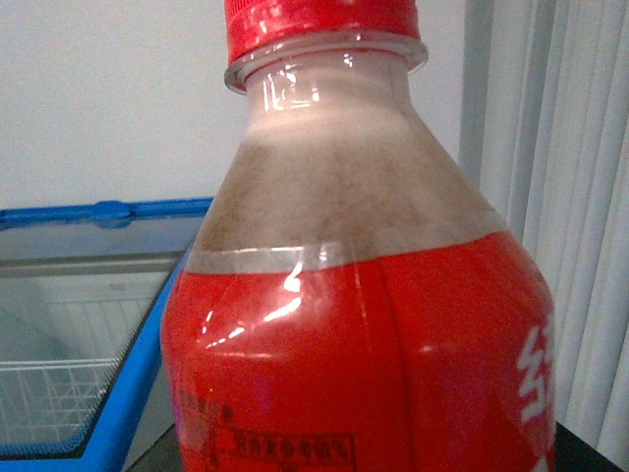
closer to camera (the surface at column 120, row 458 vs the surface at column 603, row 70): The surface at column 120, row 458
estimated depth of the white curtain at column 580, row 197: 465 millimeters
the white curtain at column 580, row 197 / the surface at column 521, row 188 distance: 131 millimeters
the surface at column 543, row 100 distance from viewpoint: 544 millimeters
the surface at column 521, row 188 z-depth: 593 millimeters
